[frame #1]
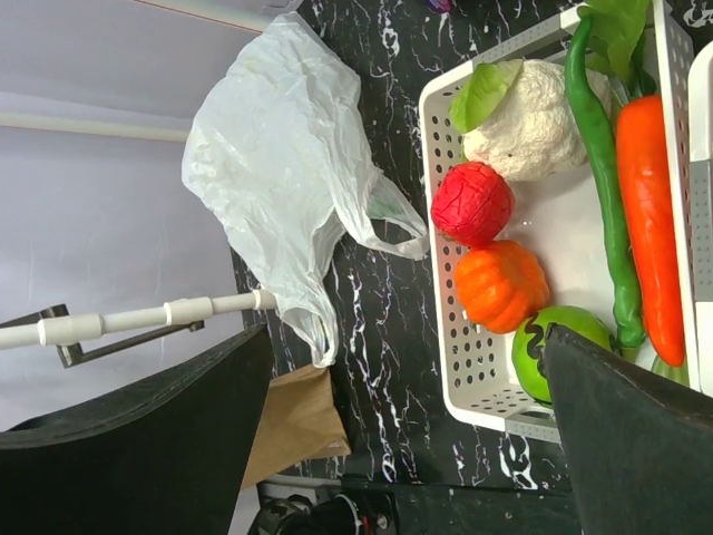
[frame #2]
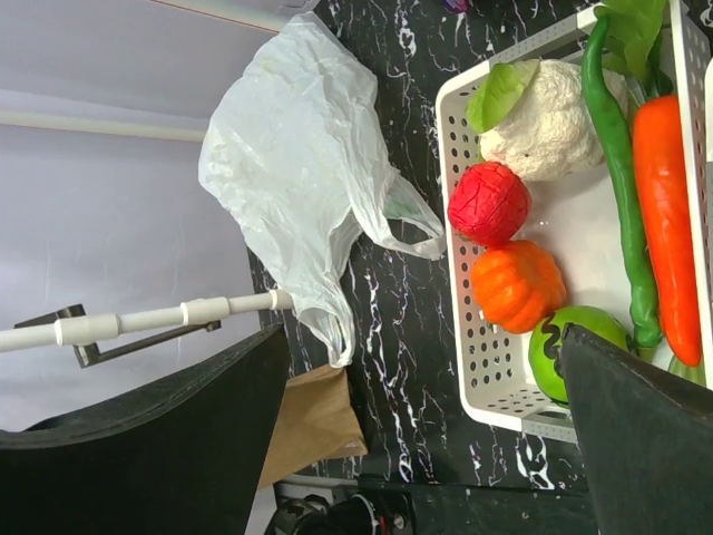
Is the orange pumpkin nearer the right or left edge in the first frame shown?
right
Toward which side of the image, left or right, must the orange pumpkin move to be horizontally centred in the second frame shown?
left
